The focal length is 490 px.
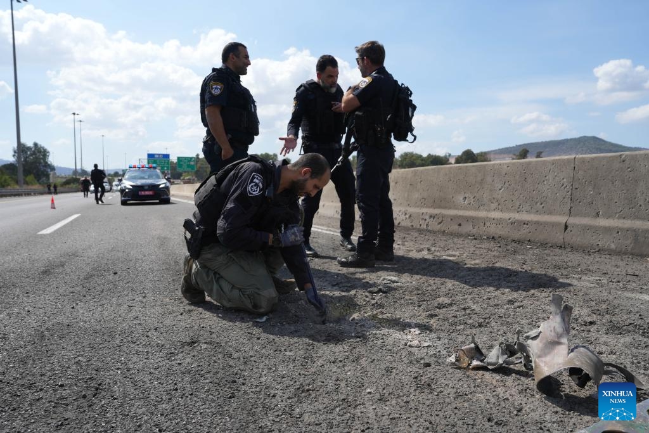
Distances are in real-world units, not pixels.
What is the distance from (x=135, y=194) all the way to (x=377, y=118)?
14624 mm

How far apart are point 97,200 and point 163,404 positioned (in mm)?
19533

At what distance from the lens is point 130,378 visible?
203cm

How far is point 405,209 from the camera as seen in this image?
7645 mm

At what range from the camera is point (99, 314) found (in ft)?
9.64

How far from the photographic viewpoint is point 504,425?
1.67 metres

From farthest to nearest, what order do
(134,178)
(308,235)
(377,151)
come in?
1. (134,178)
2. (308,235)
3. (377,151)

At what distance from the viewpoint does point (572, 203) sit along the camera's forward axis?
499 centimetres

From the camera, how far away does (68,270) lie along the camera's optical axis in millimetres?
4312

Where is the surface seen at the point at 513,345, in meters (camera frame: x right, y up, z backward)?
(0.84, -0.58, -2.17)

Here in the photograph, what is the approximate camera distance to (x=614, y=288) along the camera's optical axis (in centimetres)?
334

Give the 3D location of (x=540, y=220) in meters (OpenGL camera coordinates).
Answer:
(2.35, -0.04, -5.30)

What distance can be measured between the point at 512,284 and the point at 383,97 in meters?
1.93

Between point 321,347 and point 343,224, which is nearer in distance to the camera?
point 321,347

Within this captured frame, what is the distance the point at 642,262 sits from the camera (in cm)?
415

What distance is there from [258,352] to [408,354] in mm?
713

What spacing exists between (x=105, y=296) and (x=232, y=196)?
1266 mm

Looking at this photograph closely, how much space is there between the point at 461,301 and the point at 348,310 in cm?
73

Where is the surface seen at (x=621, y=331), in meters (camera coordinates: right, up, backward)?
(1.51, -0.59, -2.48)

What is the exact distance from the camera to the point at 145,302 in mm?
3221

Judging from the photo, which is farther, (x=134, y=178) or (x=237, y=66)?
(x=134, y=178)

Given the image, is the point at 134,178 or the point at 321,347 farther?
the point at 134,178

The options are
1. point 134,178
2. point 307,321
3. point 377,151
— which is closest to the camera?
point 307,321
